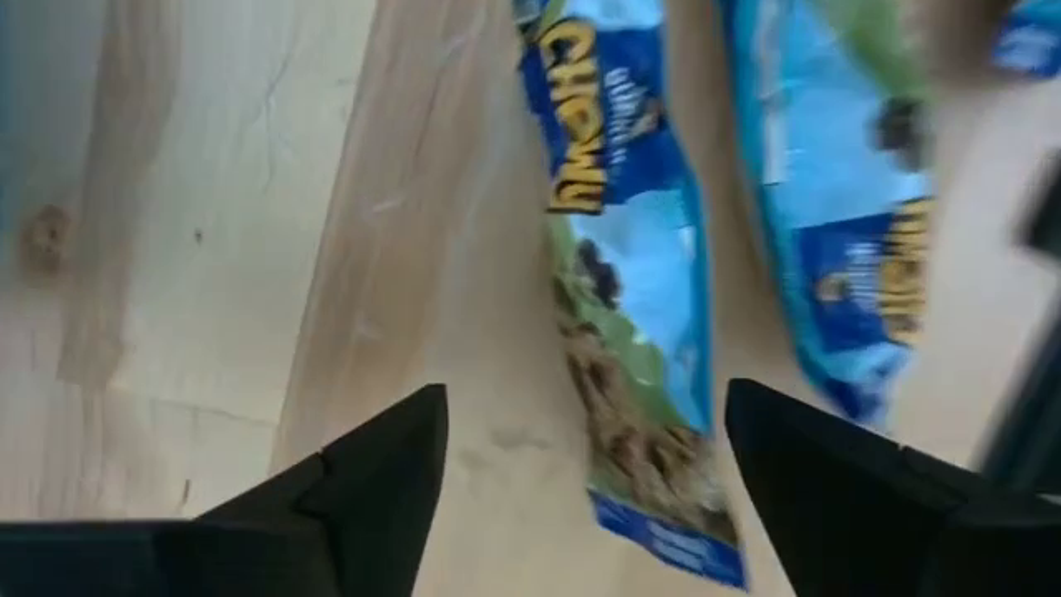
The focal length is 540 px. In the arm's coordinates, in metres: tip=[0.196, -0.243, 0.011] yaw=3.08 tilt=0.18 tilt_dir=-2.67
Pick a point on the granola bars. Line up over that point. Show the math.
Granola bars: at (639, 315)
Going straight down, the gripper lands at: (584, 397)
Error right in the image: about 0.009 m
Error up in the image: about 0.019 m
Image right, in the arm's axes = (cos(yaw), sin(yaw)) = (cos(3.08), sin(3.08)) = (-0.998, 0.062)
Image up, in the arm's axes = (-sin(yaw), cos(yaw)) = (-0.062, -0.998)
Move = error right * image right + error up * image up = 0.009 * (-0.998, 0.062) + 0.019 * (-0.062, -0.998) = (-0.010, -0.018) m
Target = tip + move = (0.196, -0.243) + (-0.010, -0.018) = (0.186, -0.261) m
Length of the move = sqrt((-0.010)^2 + (-0.018)^2) = 0.021 m
Lined up before moving (within 0.02 m)? 0.021 >= 0.02, so no
